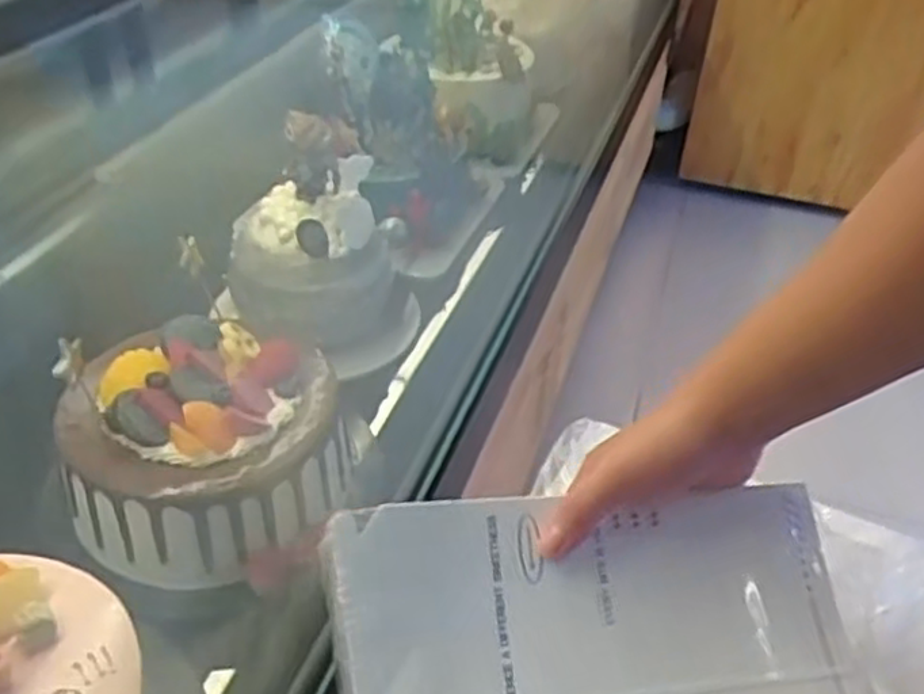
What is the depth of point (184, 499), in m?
0.583
